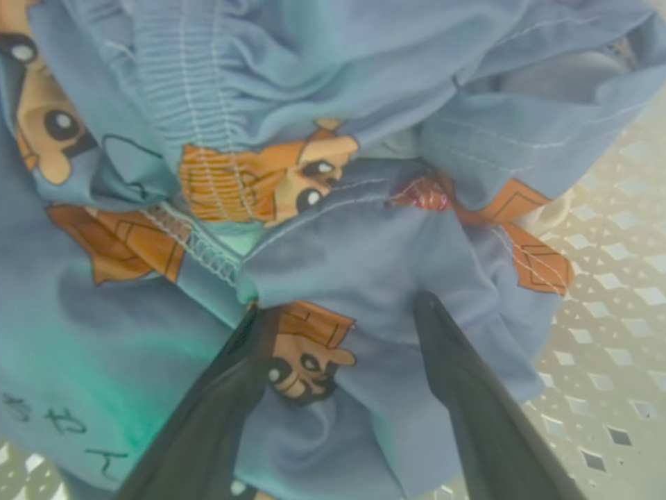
- How far off is pixel <424, 94> from whoever took this picture? A rough figure will do.
- 0.07 meters
- Pixel <533, 282> from the clothes near <344, 90>, distance? A rough figure will do.
- 0.08 meters
- What distance separates the clothes near <344, 90> from the camera? A rough figure will do.
- 0.06 meters
- Which is the more faraway one, pixel <481, 405> or pixel <434, 254>?
- pixel <434, 254>
- What's the range from the camera to pixel <255, 235>? A rough figure will do.
- 0.08 meters
- How far away from the viewer does pixel <533, 282> sit? A rough figure will do.
- 0.10 meters
- Camera distance of pixel <252, 224>? A rough figure will do.
- 0.08 meters
- From the camera, how far is pixel <498, 168>? A rough figure will do.
- 0.08 meters
